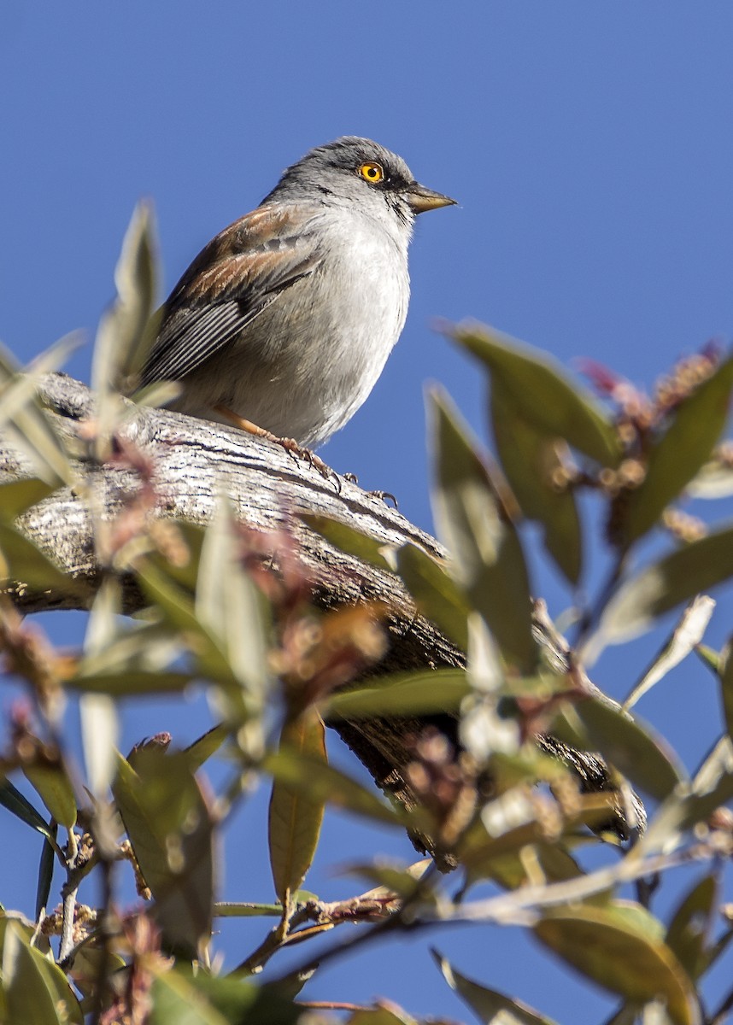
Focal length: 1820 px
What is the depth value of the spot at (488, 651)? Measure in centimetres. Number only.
17.7

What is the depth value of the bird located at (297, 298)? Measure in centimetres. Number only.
39.2

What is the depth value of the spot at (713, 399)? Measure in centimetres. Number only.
17.0

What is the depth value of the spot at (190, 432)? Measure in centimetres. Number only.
27.4

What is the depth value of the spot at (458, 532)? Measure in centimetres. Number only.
17.5

